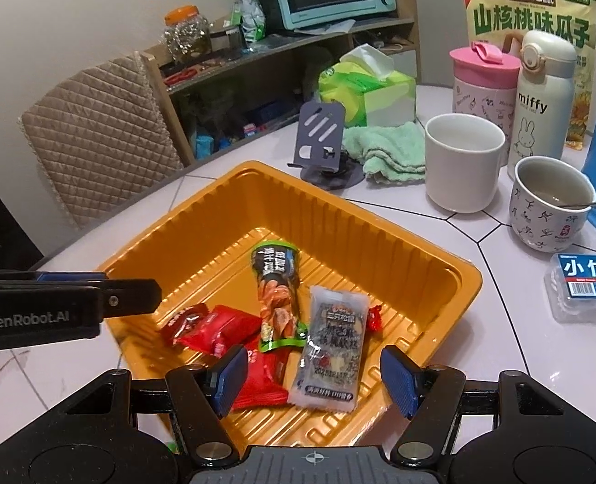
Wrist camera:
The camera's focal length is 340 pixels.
- depth from camera for the spot at (x=441, y=105)
[A] 1.003 metres [B] 3.523 metres [C] 0.535 metres [D] 1.880 metres
- C
- I wonder if the spot at (x=89, y=253) is further away from the camera than the spot at (x=560, y=238).
[A] No [B] Yes
- B
- Camera distance of the spot at (x=147, y=270)?
[A] 0.104 metres [B] 0.320 metres [C] 0.183 metres [D] 0.059 metres
- B
- Depth reading at the spot at (x=286, y=347)?
[A] 0.174 metres [B] 0.121 metres [C] 0.250 metres [D] 0.084 metres
- C
- From this vantage point, how far off is the spot at (x=501, y=3)?
[A] 0.318 metres [B] 0.160 metres [C] 0.080 metres
- A
